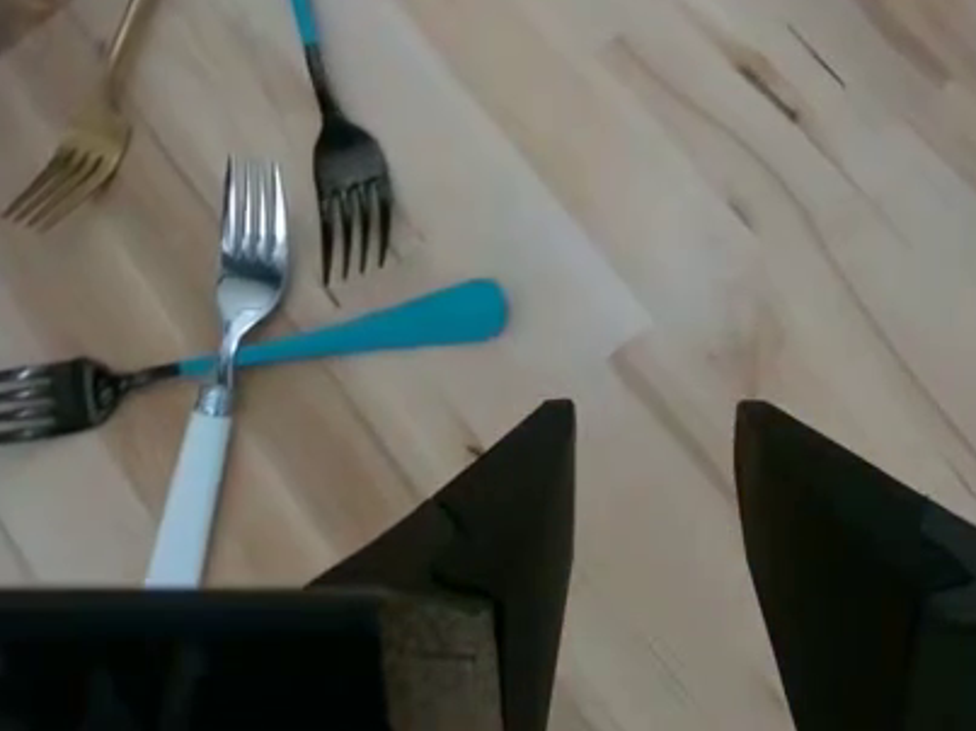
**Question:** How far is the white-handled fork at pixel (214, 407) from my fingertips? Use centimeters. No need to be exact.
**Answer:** 20 centimeters from the fingertips.

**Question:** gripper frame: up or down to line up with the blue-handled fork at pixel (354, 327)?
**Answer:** In the gripper's frame, the vertical direction toward the blue-handled fork at pixel (354, 327) is down.

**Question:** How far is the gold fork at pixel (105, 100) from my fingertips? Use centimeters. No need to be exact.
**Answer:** 28 centimeters from the fingertips.

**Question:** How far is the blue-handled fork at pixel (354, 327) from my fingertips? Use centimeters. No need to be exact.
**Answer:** 18 centimeters from the fingertips.

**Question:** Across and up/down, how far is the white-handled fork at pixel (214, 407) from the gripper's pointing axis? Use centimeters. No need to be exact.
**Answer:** Move the gripper 13 centimeters left and 7 centimeters down.

